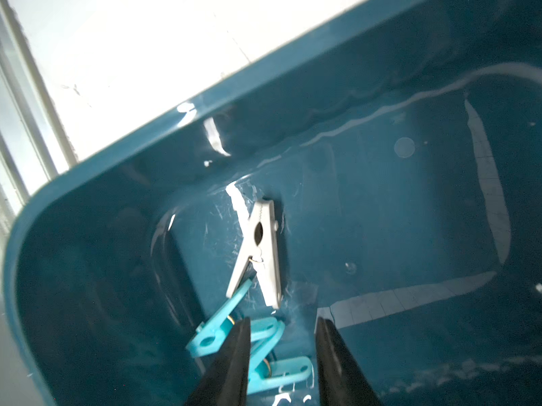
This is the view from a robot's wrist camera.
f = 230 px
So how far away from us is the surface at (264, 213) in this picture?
4.7 inches
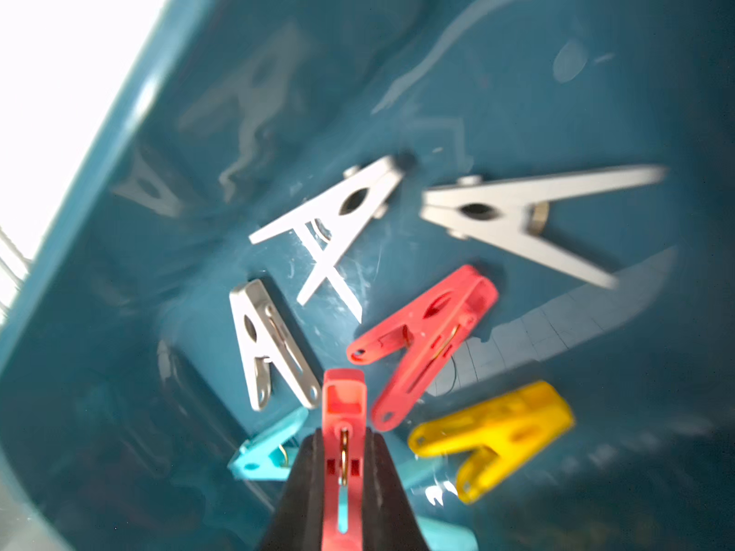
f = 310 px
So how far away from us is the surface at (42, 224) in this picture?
5.5 inches
